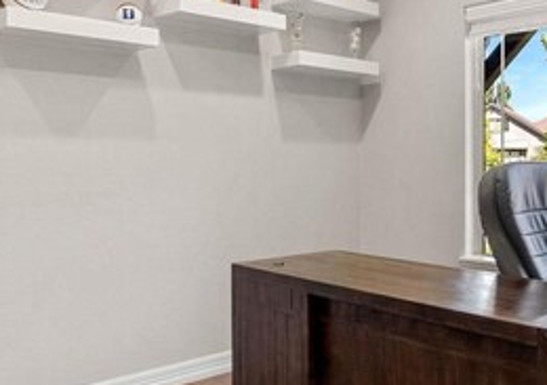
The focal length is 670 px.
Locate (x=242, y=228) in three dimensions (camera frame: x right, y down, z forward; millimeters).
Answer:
(-175, 203, 3804)

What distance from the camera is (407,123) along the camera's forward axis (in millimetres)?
4206

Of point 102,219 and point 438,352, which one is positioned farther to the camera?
point 102,219

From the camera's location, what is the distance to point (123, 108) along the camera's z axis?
329cm

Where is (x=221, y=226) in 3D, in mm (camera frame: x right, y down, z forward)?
(-287, 186, 3709)

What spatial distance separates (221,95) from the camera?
12.1 ft

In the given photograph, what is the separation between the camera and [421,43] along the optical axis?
13.5ft

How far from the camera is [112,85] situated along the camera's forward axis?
10.7 feet

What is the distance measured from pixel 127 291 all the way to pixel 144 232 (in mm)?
304

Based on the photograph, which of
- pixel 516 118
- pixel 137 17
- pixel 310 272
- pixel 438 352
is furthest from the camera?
pixel 516 118

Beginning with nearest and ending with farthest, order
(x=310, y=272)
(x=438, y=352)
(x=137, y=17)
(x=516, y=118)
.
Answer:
(x=438, y=352), (x=310, y=272), (x=137, y=17), (x=516, y=118)

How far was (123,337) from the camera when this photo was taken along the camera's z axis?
331cm

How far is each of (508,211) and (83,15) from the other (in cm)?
207

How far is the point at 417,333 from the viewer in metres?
2.00

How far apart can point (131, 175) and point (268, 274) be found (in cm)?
116

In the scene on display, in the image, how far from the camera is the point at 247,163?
3.82 metres

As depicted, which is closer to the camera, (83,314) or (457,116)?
(83,314)

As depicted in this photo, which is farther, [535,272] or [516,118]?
[516,118]

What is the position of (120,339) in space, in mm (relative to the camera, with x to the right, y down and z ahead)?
(-755, 727, 3307)

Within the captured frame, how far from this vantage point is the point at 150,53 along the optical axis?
3.39 m

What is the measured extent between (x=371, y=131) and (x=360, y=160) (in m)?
0.21

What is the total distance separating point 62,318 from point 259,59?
179 centimetres

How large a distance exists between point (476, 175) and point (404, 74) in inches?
30.6
